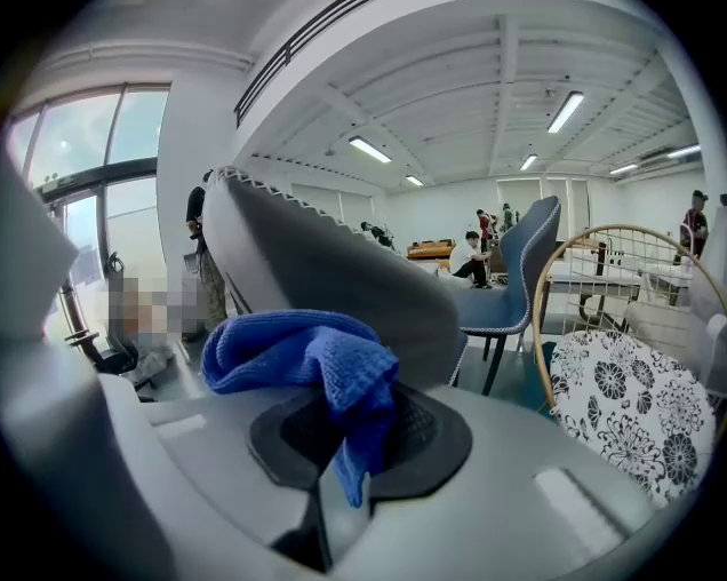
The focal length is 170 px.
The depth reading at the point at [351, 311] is 11.4 cm.
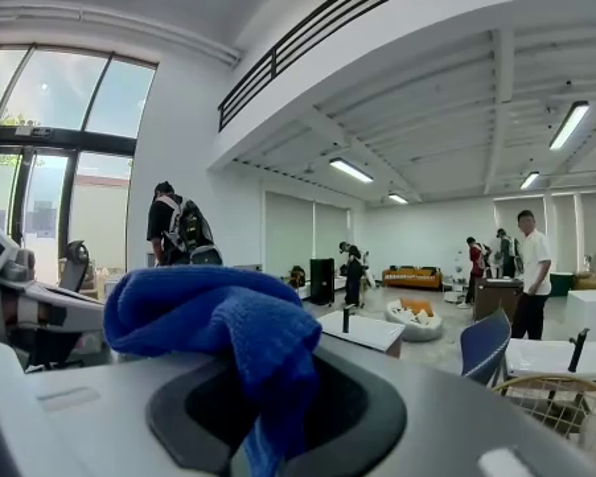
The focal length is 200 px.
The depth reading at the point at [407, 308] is 288.7 cm.
